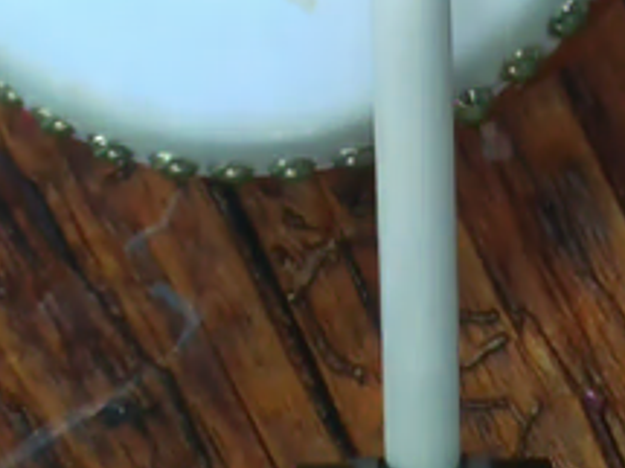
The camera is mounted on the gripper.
[INFO] the surface at 100,245 to the surface at 193,106 depth separation: 13.5 centimetres
[INFO] the surface at 219,399 to the surface at 59,88 depth separation: 14.2 centimetres
[INFO] depth of the surface at 245,27: 25.4 centimetres
[INFO] camera-nearest of the surface at 472,175 and the surface at 71,117: the surface at 71,117
[INFO] direct distance the surface at 245,27–the surface at 59,88: 4.0 centimetres
